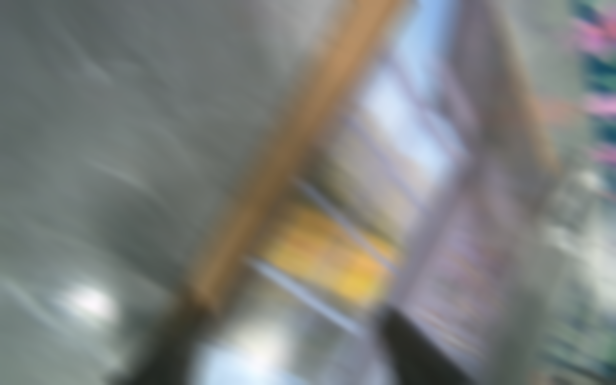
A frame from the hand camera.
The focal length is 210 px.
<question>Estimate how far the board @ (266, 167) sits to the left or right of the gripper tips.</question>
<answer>left: 1.3 centimeters</answer>
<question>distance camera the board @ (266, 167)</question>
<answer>10.3 centimeters</answer>
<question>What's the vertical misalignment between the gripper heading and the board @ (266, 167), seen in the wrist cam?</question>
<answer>up: 5.3 centimeters</answer>
